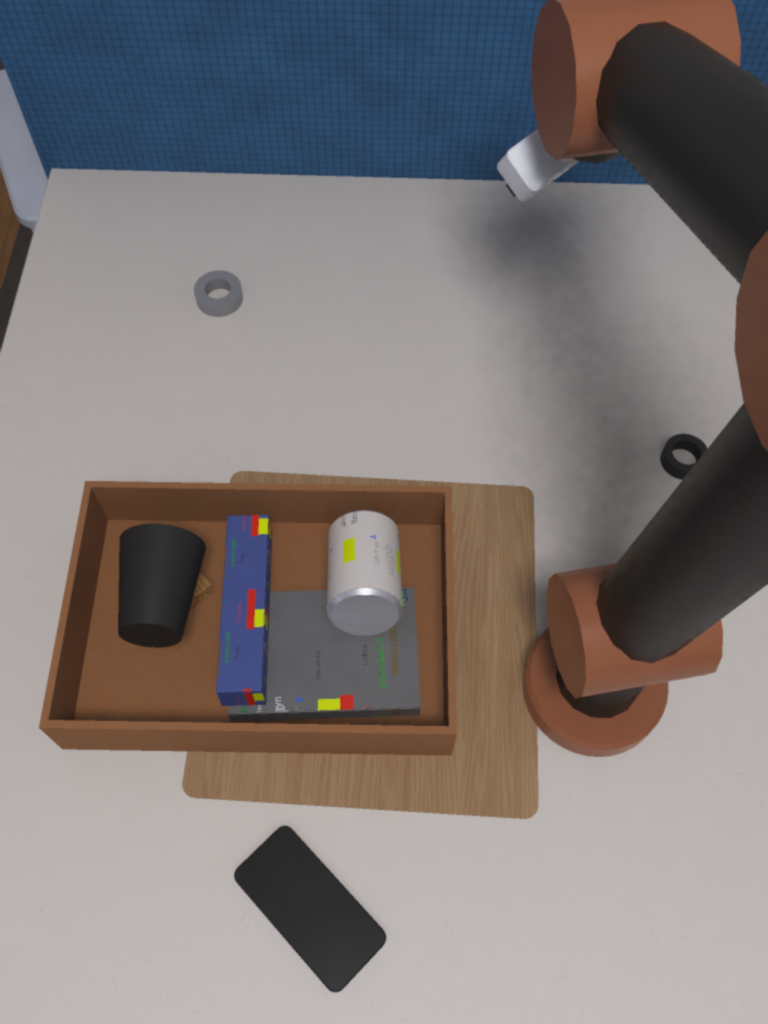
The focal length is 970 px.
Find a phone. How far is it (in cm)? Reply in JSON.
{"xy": [310, 908], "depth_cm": 87.1}
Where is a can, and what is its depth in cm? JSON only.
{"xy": [364, 573], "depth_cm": 93.1}
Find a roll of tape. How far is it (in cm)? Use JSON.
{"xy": [683, 444], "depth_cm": 110.8}
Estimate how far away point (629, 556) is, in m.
0.691
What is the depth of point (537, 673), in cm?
94.8
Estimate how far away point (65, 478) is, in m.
1.093
